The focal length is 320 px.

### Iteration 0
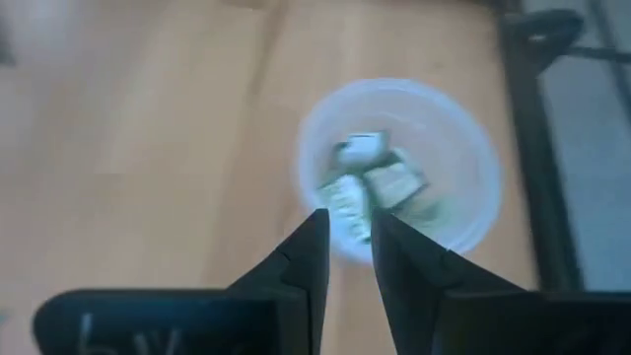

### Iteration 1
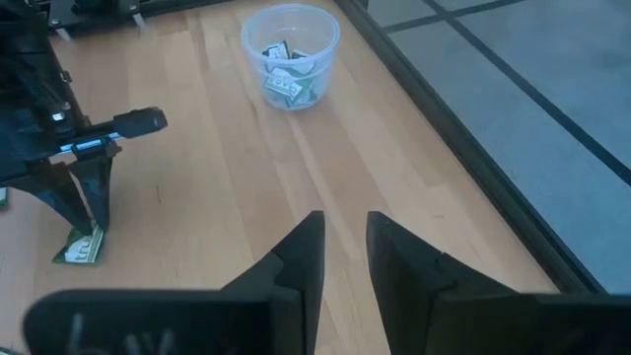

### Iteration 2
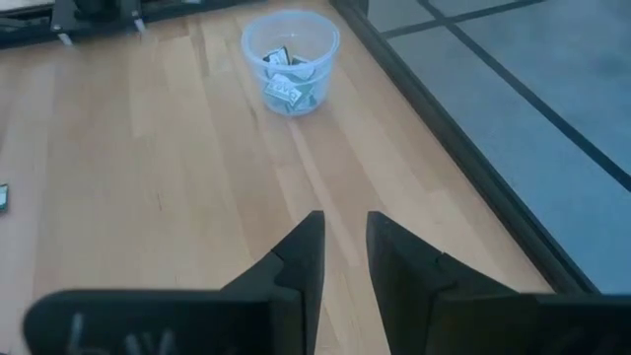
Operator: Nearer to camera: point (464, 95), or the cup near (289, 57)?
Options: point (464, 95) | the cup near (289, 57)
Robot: the cup near (289, 57)
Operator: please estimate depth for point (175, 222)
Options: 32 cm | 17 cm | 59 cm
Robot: 32 cm
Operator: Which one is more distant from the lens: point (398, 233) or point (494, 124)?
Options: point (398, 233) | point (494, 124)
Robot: point (494, 124)
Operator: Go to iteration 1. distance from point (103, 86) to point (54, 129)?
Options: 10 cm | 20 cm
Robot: 20 cm
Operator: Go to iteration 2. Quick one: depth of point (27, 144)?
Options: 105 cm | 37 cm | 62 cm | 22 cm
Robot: 37 cm
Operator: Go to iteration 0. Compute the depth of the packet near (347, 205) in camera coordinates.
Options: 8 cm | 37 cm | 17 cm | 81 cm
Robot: 17 cm
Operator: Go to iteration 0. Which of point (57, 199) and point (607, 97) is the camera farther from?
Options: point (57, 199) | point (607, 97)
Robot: point (607, 97)
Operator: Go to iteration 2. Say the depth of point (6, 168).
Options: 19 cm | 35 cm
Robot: 35 cm
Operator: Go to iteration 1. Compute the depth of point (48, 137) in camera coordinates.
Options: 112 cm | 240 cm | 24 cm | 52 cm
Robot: 24 cm
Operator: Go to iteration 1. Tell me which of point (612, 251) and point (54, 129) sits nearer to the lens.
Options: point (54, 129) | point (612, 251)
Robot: point (54, 129)
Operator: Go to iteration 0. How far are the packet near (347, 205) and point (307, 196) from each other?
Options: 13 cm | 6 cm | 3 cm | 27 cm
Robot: 3 cm
